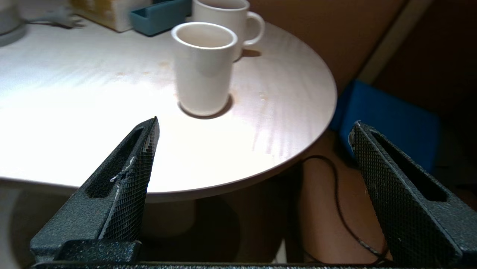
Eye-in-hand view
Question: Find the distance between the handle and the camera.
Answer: 416 mm from the camera.

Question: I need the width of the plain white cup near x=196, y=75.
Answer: I'd estimate 68 mm.

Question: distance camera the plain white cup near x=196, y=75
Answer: Looks like 269 mm.

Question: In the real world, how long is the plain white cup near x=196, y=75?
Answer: I'd guess 115 mm.

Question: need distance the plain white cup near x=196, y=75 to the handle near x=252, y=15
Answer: I get 216 mm.

